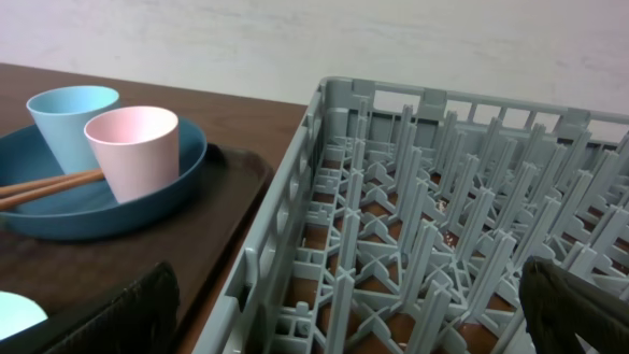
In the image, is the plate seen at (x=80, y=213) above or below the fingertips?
Above
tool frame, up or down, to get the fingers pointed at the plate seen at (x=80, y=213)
Down
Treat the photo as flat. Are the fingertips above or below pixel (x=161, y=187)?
Below
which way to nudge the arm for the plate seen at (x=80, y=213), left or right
Left
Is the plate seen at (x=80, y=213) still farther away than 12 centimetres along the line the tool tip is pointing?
Yes
